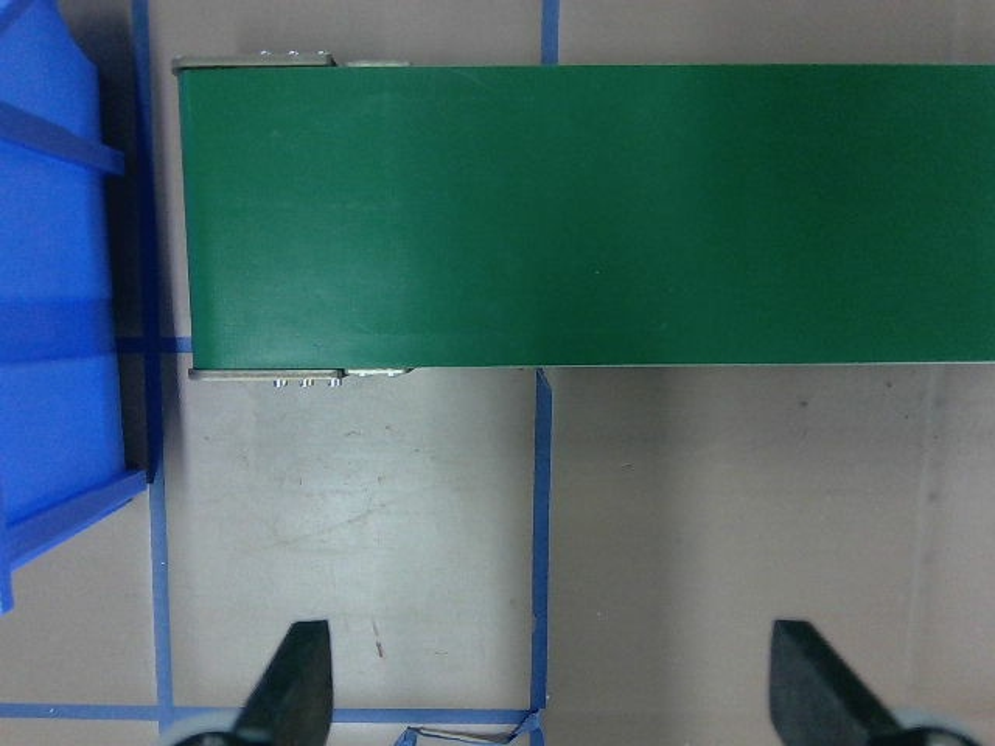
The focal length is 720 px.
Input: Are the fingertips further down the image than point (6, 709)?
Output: no
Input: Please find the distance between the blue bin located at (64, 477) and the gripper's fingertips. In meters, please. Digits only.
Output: 0.327
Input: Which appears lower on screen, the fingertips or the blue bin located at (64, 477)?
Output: the fingertips
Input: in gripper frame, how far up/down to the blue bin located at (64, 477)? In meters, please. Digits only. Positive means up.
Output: -0.021
